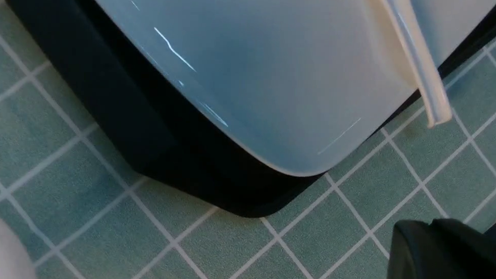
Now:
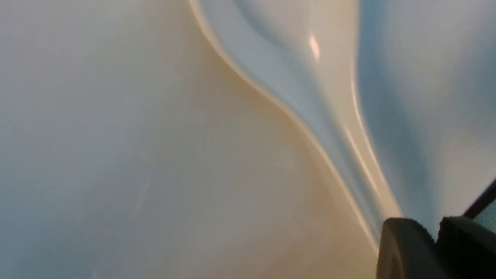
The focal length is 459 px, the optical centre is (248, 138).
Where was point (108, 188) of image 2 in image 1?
[272, 4]
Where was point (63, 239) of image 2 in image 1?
[245, 26]
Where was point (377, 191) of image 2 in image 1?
[403, 37]
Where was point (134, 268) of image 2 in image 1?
[275, 54]
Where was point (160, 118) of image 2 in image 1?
out of view
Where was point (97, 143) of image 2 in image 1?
out of view
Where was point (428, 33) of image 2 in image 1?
out of view
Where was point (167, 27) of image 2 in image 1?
out of view
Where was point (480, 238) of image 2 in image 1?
on the gripper
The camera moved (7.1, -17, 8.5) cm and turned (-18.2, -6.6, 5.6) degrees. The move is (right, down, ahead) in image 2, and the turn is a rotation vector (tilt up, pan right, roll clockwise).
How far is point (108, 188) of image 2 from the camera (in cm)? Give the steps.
In image 1: (272, 4)
Lens distortion: small
Corrected for the turn = (272, 4) rotated by (18.2, 6.6, -5.6) degrees = (311, -185)
Disparity in y = -185 - 188 = -373 px
Pixels from centre = -185 - 138 = -323 px
Depth = (focal length * move down - pixels from centre * move ahead) / disparity = (459 * (-17) - (-323) * 8.5) / (-373) = (-7803 - (-2745.5)) / (-373) = -5057.5 / (-373) = 13.6 cm
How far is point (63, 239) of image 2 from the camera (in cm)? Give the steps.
In image 1: (245, 26)
Lens distortion: small
Corrected for the turn = (245, 26) rotated by (18.2, 6.6, -5.6) degrees = (281, -151)
Disparity in y = -151 - 239 = -390 px
Pixels from centre = -151 - 138 = -289 px
Depth = (focal length * move down - pixels from centre * move ahead) / disparity = (459 * (-17) - (-289) * 8.5) / (-390) = (-7803 - (-2456.5)) / (-390) = -5346.5 / (-390) = 13.7 cm
